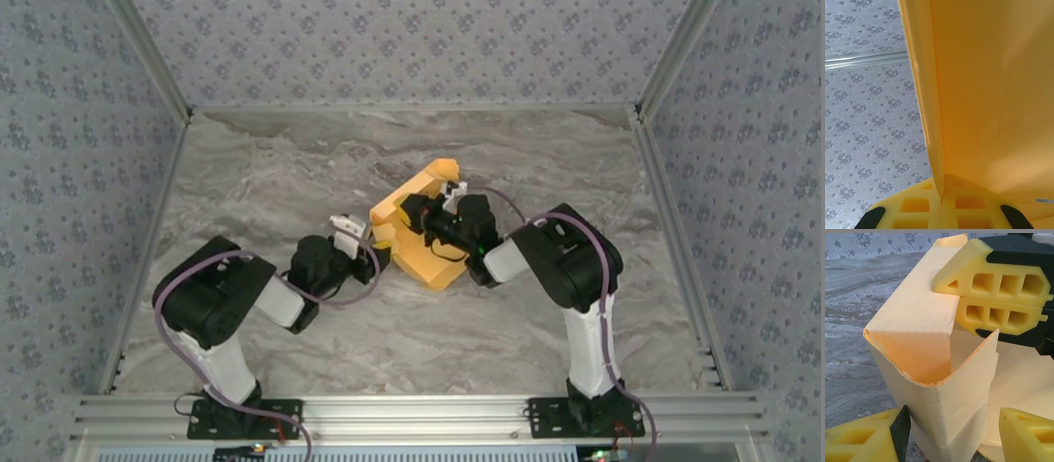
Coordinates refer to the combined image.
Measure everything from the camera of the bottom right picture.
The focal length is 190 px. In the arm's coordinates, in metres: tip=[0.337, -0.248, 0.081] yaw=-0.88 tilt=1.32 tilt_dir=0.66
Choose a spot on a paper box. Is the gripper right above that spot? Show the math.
Paper box: at (924, 328)
Spot straight below the gripper: (953, 418)
Error right in the picture: about -0.018 m
Error up in the picture: about 0.016 m
Picture right, in the arm's axes = (cos(yaw), sin(yaw)) = (cos(-0.88), sin(-0.88)) = (0.637, -0.771)
Picture up, in the arm's axes = (-sin(yaw), cos(yaw)) = (0.771, 0.637)
Move = error right * picture right + error up * picture up = -0.018 * (0.637, -0.771) + 0.016 * (0.771, 0.637) = (0.001, 0.024) m
Target = tip + move = (0.337, -0.248) + (0.001, 0.024) = (0.338, -0.224) m
Distance to move = sqrt(0.001^2 + 0.024^2) = 0.024 m
Lined up (within 0.02 m)? 0.024 >= 0.02, so no
